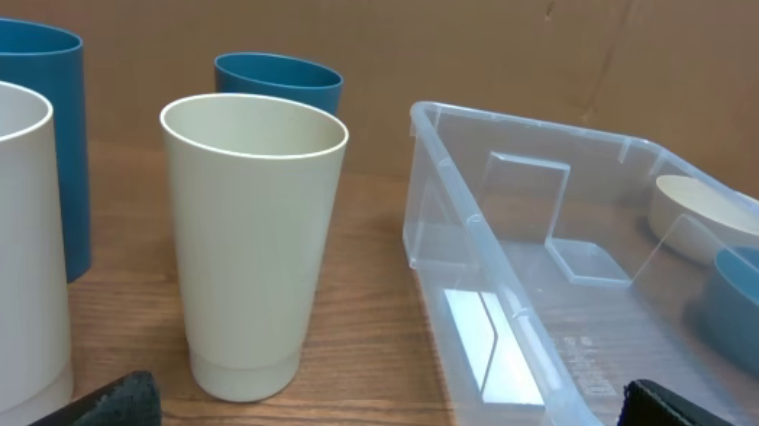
Input: Facing the same way as the lens, would the cream tumbler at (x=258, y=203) be off to your right or left?
Output: left
Input: For the cream tumbler to be deleted by the crop, which half of the frame should be trimmed off, right or left?
Output: left
Input: For someone behind the camera facing the same way, is the blue cup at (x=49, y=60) on their right-hand side?
Output: no
Input: If y increases upward from the bottom of the image, is the y of the cream tumbler minus the y of the blue cup positive or negative?
Output: negative
Input: A caption banner slides in from one edge of the photo. From which edge, bottom or top, must it come to cover the cream tumbler before the blue cup?
Output: bottom
